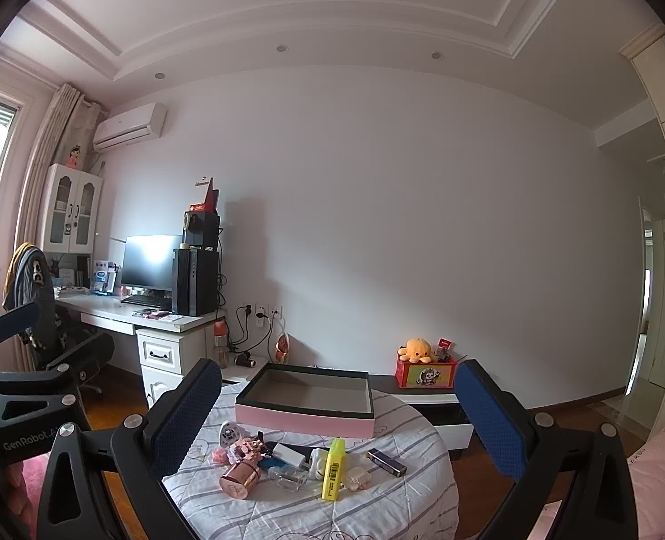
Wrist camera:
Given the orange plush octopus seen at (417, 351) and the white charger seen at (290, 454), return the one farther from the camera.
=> orange plush octopus
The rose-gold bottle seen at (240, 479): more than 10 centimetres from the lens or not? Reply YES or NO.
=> YES
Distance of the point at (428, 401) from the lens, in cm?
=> 126.6
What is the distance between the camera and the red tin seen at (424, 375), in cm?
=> 141.2
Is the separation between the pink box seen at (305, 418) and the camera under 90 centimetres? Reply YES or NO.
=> YES
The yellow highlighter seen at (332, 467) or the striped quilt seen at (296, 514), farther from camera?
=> yellow highlighter
